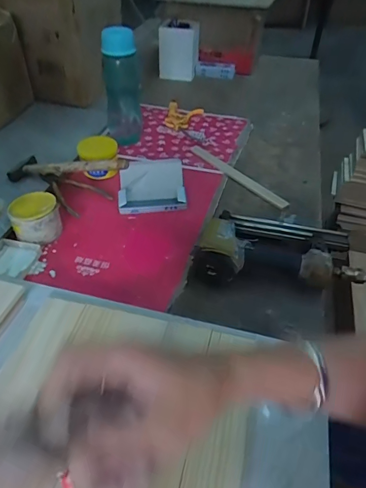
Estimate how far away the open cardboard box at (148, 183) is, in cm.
73.0
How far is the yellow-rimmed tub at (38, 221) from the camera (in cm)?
63.4
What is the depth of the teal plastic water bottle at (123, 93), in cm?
87.1
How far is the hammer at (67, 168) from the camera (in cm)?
71.6
